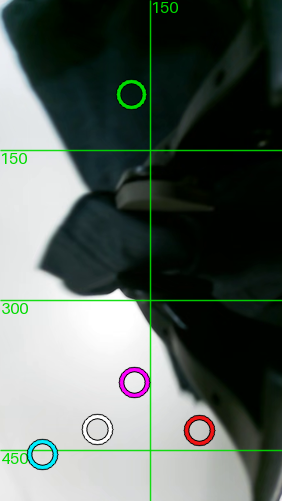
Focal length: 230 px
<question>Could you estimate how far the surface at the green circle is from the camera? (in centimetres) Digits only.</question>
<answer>16.3</answer>
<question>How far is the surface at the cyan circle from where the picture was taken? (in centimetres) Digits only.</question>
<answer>26.6</answer>
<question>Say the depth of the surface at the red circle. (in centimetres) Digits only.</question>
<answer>21.9</answer>
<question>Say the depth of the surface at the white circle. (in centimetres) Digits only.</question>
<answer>24.3</answer>
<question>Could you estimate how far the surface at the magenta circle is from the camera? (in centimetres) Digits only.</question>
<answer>22.2</answer>
